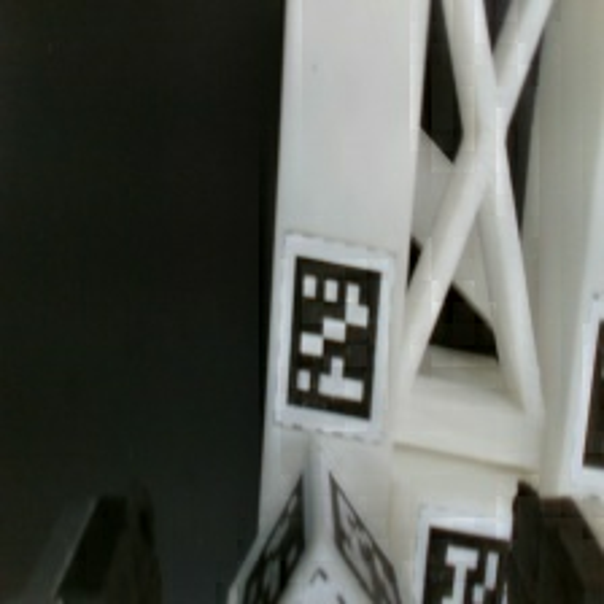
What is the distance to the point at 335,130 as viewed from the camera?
0.334 feet

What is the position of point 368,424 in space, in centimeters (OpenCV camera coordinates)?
(1.6, 1.8, 10.7)

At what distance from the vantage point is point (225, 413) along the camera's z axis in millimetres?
204

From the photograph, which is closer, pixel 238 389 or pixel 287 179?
pixel 287 179

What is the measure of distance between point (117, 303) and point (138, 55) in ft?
0.21

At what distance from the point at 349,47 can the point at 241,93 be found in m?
0.10

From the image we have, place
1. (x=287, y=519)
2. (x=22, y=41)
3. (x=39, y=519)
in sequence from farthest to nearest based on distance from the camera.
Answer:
(x=39, y=519), (x=22, y=41), (x=287, y=519)

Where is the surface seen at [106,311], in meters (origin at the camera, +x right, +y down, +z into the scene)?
(-0.093, 0.004, 0.200)

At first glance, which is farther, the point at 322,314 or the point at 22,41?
the point at 22,41

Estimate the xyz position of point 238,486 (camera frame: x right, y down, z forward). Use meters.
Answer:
(-0.033, 0.052, 0.207)

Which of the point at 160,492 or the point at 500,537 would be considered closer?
the point at 500,537

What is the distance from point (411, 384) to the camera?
11.4 centimetres

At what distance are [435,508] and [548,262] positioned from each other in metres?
0.05

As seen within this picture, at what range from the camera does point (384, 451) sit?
10.8 centimetres

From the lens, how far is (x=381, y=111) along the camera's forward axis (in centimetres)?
10.1

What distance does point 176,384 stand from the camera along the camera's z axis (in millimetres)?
203

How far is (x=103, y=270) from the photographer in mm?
198

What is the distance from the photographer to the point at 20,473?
0.21 metres

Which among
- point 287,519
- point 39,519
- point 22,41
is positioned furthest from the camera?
point 39,519

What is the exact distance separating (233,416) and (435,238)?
12.1cm

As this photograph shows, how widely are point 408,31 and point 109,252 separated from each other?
0.15 metres

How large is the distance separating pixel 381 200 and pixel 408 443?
38 millimetres

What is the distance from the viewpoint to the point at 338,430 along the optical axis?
10.7cm
